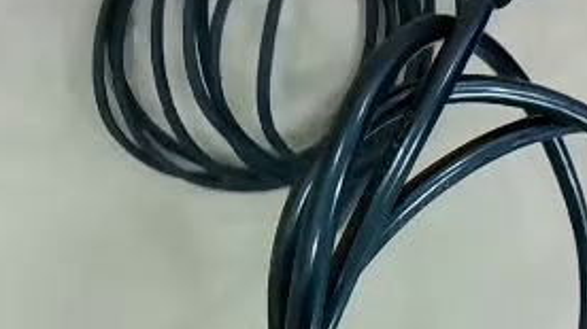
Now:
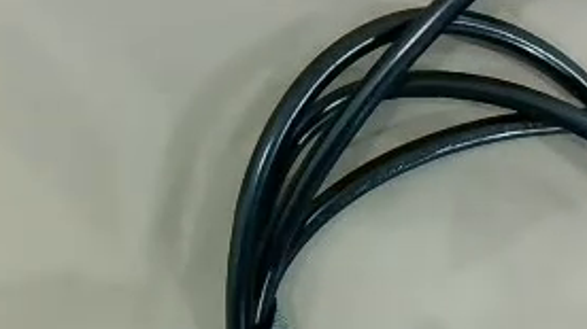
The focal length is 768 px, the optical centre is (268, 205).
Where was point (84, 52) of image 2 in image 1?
out of view
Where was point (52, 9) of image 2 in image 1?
out of view
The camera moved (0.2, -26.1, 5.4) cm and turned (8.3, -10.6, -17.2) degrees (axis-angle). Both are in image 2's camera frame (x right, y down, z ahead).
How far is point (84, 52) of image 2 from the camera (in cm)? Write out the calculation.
Match in image 1: out of view, so can't triangulate
Estimated depth ≈ 17.2 cm
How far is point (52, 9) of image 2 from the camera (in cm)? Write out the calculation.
Match in image 1: out of view, so can't triangulate
Estimated depth ≈ 16.9 cm
